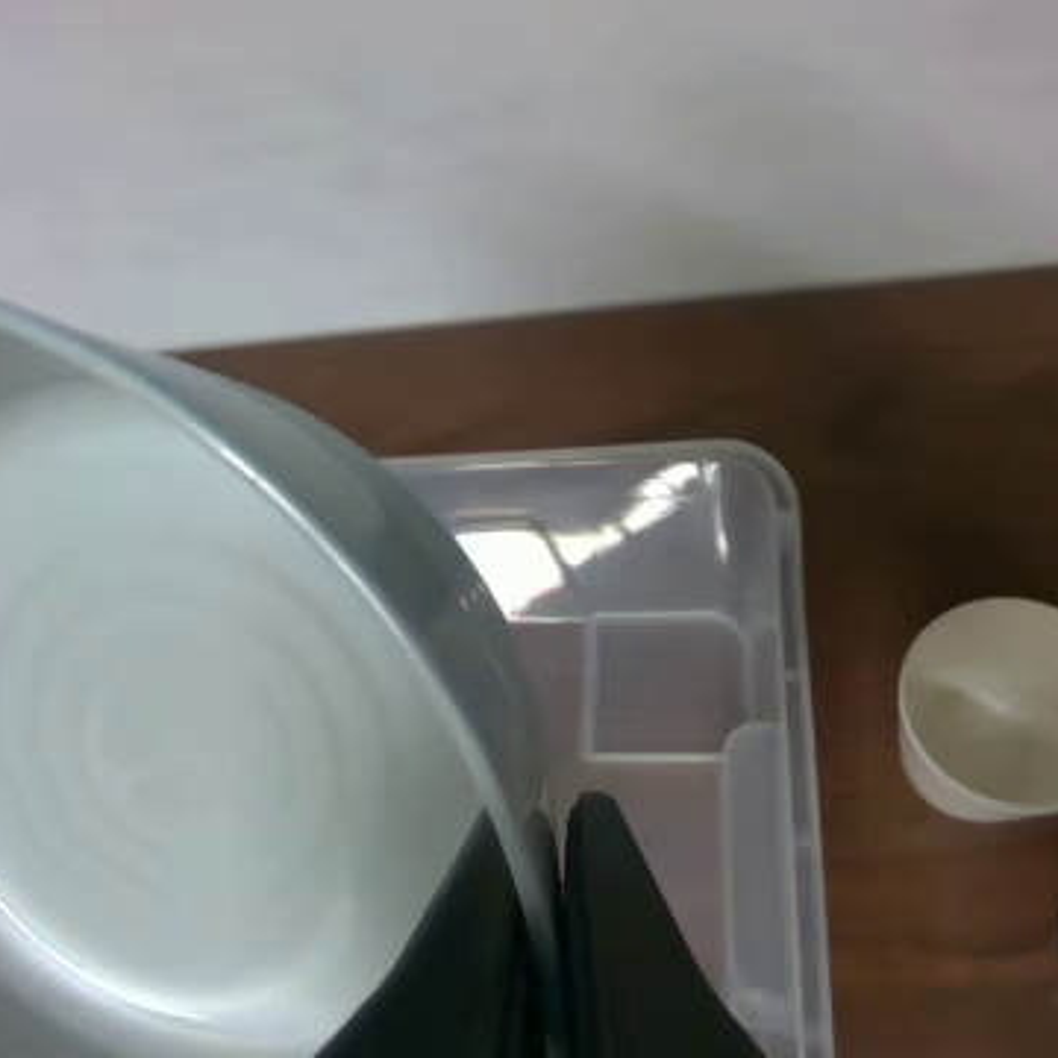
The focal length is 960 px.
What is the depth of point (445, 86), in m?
0.403
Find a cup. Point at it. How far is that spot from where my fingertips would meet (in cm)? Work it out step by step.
Where the fingertips would meet: pixel (539, 875), depth ≈ 9.5 cm
Cup: pixel (1015, 695), depth ≈ 34.3 cm
Ahead = object depth - fingertip depth = 34.3 - 9.5 = 24.8 cm
Right of the fingertips ≈ 17.2 cm
Down from the fingertips ≈ 2.7 cm
Straight-line distance = √(ahead² + right² + down²) = √(24.8² + 17.2² + 2.7²) = 30.3 cm
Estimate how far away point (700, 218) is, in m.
0.474
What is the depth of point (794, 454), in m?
0.481
